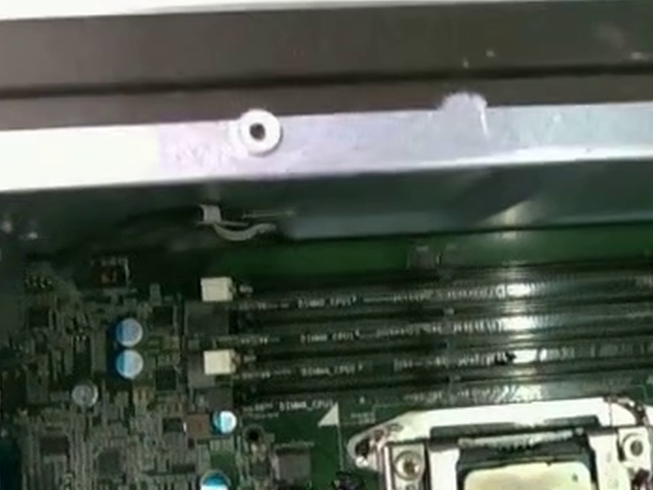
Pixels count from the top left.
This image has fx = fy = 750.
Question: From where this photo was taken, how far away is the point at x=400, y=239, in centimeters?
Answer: 23.5 centimeters

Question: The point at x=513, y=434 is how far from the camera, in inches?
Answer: 9.1 inches

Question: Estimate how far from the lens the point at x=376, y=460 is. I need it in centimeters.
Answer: 22.6 centimeters

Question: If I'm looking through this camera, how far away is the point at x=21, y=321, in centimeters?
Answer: 21.8 centimeters

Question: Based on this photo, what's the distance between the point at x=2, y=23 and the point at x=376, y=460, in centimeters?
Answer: 18.1 centimeters

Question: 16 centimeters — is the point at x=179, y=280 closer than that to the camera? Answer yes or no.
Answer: no

